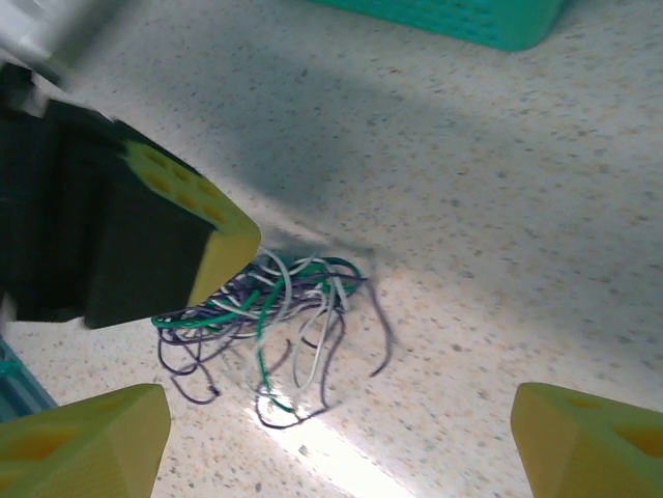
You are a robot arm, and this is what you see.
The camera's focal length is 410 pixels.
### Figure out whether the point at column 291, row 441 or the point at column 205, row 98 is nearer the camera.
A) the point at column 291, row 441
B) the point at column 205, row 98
A) the point at column 291, row 441

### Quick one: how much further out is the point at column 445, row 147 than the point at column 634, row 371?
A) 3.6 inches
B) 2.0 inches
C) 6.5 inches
B) 2.0 inches

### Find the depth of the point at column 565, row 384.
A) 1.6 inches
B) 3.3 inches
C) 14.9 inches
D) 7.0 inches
D) 7.0 inches

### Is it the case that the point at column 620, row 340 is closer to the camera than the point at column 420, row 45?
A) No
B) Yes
B) Yes

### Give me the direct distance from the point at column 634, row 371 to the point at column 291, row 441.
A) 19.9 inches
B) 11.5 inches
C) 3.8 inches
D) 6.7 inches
D) 6.7 inches

